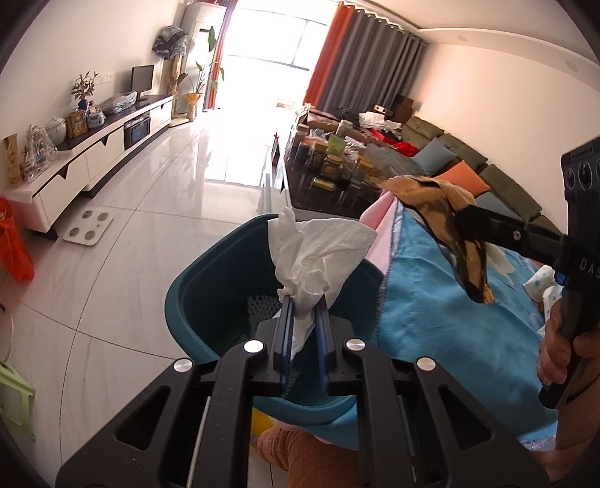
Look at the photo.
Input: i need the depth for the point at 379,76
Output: Roughly 3.09 m
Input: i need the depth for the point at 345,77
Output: Roughly 3.09 m
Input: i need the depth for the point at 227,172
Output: Roughly 1.75 m
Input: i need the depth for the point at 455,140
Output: Roughly 2.14 m
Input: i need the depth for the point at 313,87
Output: Roughly 3.16 m
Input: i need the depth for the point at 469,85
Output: Roughly 1.95 m
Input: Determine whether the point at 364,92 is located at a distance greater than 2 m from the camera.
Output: Yes
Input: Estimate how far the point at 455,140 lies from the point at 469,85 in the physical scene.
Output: Roughly 1.01 m
